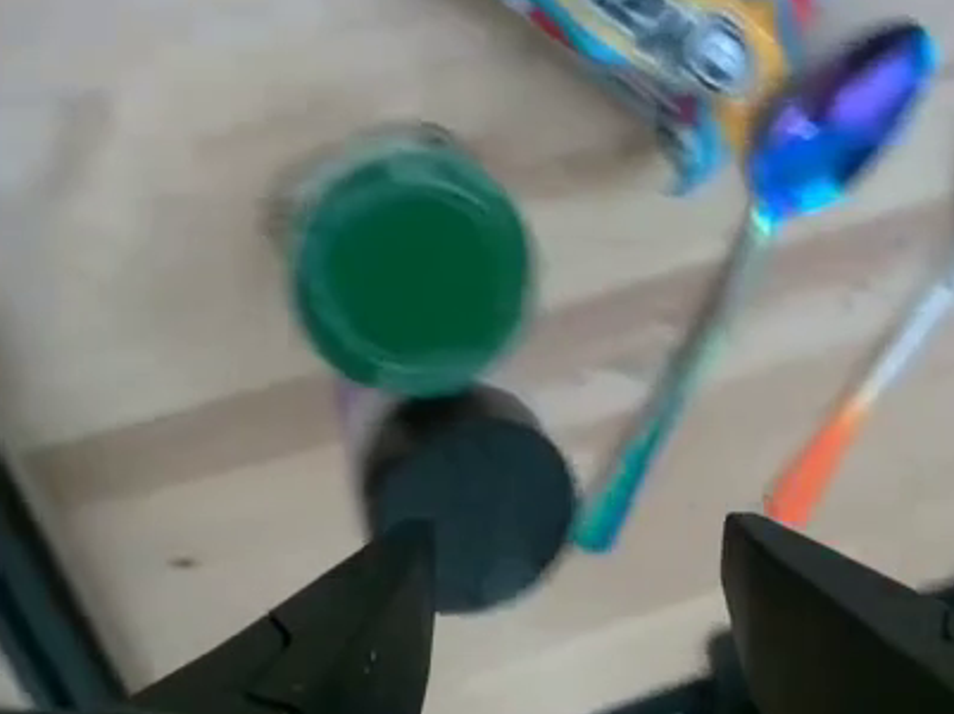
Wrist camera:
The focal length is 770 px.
[request] How much space is there between your fingertips and the snack bag at x=641, y=29? (in mm) Answer in a sentence.
[reply] The separation between the fingertips and the snack bag at x=641, y=29 measures 145 millimetres.
